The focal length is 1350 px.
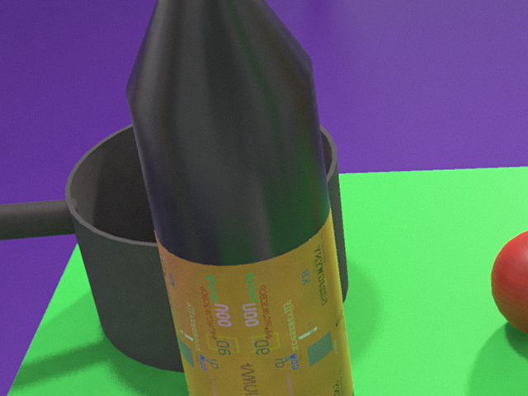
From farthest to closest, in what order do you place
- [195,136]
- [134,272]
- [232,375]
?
[134,272], [232,375], [195,136]

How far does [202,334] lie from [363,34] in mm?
2109

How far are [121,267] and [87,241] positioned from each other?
30 mm

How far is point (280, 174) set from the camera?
2.013ft

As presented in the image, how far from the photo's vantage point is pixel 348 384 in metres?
0.71

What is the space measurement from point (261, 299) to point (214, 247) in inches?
1.44

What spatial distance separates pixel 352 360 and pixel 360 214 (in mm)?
160

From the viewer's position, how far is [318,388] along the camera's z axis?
0.68 m

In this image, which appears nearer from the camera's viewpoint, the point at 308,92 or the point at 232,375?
the point at 308,92

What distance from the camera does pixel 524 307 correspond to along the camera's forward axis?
771 mm

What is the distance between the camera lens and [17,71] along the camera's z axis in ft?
9.16

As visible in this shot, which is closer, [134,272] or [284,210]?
[284,210]

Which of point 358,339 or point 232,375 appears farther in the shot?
point 358,339

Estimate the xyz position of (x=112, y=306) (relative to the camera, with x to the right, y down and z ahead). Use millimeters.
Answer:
(-92, 66, 818)

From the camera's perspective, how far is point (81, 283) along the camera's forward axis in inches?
35.98

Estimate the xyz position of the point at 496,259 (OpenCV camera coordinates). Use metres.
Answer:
(0.137, 0.036, 0.795)

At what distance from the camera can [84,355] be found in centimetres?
84.5

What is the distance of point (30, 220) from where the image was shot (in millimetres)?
811

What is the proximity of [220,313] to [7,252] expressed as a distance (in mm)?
1603

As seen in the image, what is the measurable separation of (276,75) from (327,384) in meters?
0.17

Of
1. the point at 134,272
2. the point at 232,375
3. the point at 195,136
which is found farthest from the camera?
the point at 134,272

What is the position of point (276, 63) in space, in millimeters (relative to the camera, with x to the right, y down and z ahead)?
(6, -60, 600)

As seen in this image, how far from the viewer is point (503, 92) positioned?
2.44 m
